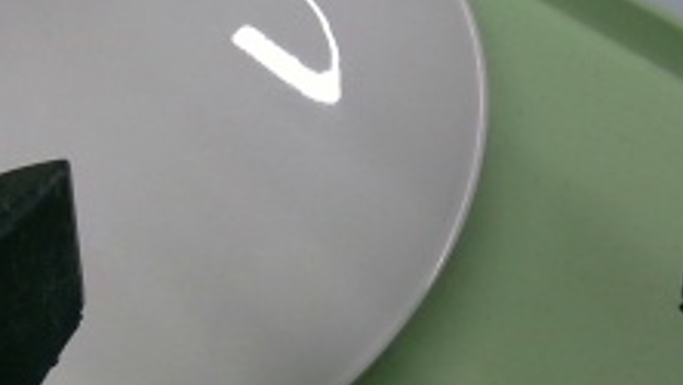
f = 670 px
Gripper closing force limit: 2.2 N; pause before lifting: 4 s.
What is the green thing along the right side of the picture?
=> A green tray
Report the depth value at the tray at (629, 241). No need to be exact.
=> 16 cm
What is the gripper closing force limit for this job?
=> The gripper closing force limit is 2.2 N.
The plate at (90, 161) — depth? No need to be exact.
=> 18 cm
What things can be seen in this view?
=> A grey plate, a green tray under it, and a dark gripper finger at the left edge are in view.
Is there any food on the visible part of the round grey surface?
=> No, there is no food on the part that can be seen.
